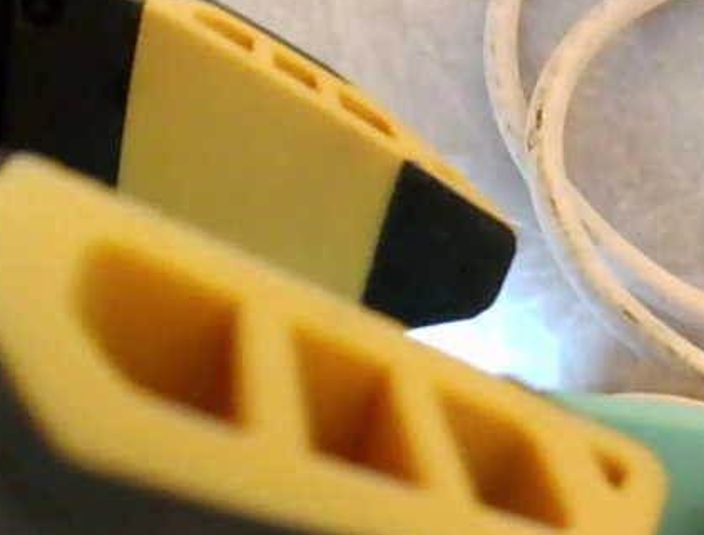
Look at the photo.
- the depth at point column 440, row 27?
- About 154mm.
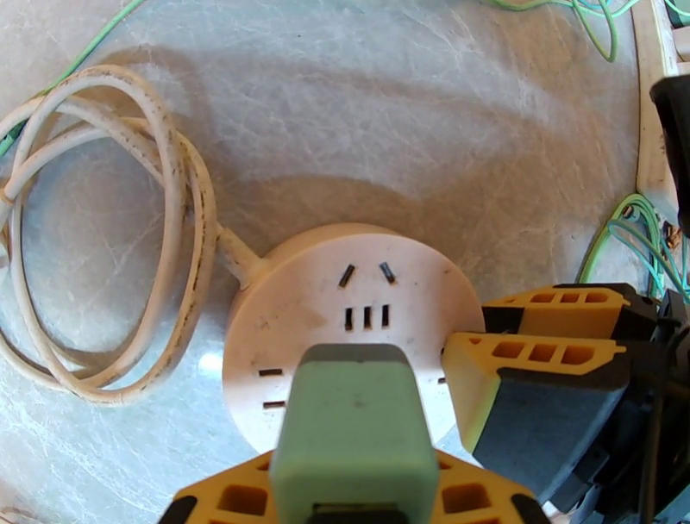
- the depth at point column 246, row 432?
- About 117mm.
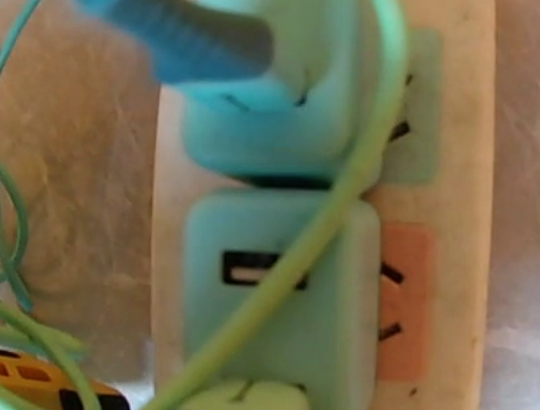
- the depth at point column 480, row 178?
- About 112mm.
